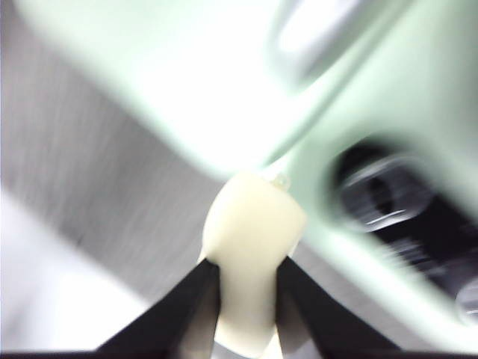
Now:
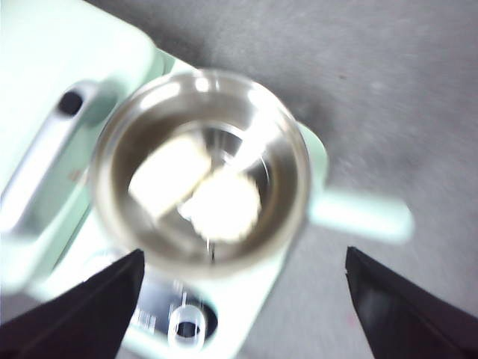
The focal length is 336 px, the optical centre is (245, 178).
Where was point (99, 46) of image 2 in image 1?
out of view
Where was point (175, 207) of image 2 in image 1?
out of view
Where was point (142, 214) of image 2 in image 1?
out of view
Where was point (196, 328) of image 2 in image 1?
out of view
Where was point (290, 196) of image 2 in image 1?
out of view
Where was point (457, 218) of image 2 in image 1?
out of view
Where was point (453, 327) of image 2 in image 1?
on the gripper
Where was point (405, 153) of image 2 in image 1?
out of view
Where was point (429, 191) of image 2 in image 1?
out of view
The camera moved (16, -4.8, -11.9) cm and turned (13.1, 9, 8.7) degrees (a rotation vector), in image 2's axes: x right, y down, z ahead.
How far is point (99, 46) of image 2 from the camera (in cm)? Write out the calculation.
Match in image 1: out of view, so can't triangulate
Depth by eye ≈ 28.2 cm
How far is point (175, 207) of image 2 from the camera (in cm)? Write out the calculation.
Match in image 1: out of view, so can't triangulate
Depth by eye ≈ 26.1 cm
